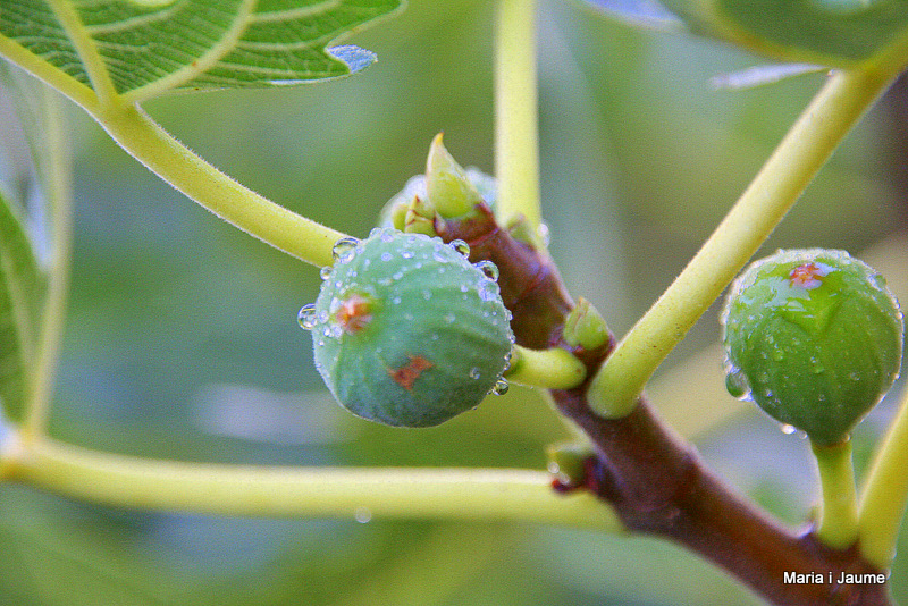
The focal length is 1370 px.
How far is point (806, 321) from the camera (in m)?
0.14
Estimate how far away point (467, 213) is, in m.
0.15
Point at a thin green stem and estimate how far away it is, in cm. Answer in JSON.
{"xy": [57, 264], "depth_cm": 21.0}
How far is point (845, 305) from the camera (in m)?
0.14
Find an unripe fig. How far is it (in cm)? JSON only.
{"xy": [408, 330], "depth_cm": 13.4}
